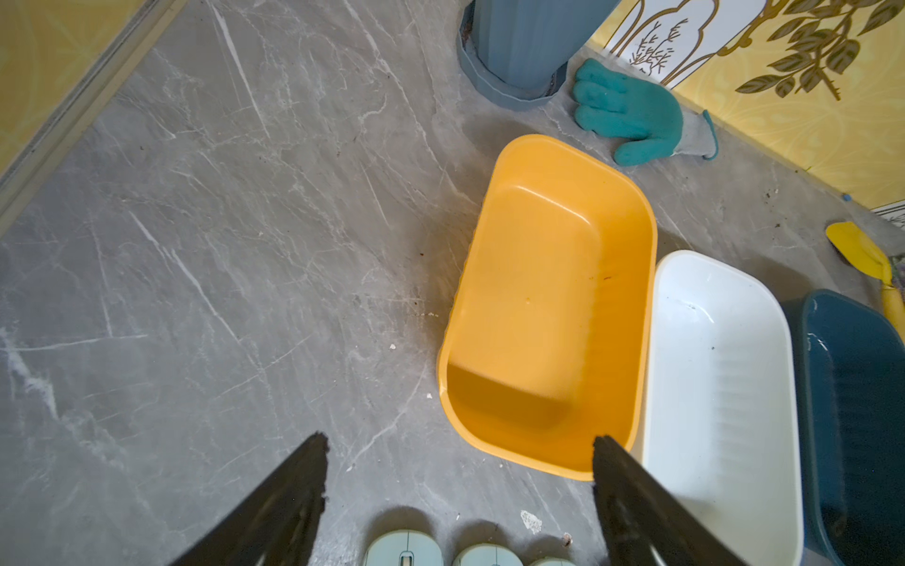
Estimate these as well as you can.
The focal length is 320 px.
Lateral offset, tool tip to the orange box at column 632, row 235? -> It's 17.2 cm right.
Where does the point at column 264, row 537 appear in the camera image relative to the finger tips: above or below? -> The point at column 264, row 537 appears below the finger tips in the camera image.
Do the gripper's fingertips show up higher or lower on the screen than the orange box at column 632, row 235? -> In the picture, the gripper's fingertips appear lower than the orange box at column 632, row 235.
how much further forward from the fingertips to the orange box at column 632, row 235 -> Estimated 22.6 cm.
